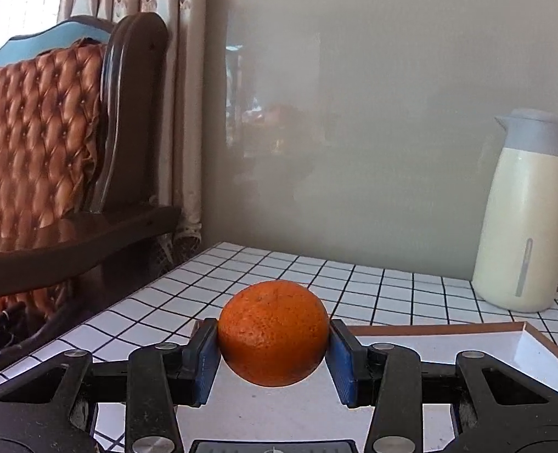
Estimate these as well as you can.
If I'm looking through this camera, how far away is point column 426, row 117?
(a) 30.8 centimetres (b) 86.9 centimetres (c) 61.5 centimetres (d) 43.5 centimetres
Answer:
c
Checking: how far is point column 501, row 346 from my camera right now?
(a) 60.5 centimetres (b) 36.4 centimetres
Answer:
b
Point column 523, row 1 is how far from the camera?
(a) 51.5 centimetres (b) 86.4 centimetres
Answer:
a
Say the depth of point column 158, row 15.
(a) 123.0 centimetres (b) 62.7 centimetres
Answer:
b
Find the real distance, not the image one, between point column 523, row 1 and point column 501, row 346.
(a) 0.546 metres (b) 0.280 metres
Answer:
a
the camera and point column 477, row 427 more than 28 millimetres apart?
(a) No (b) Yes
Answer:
b
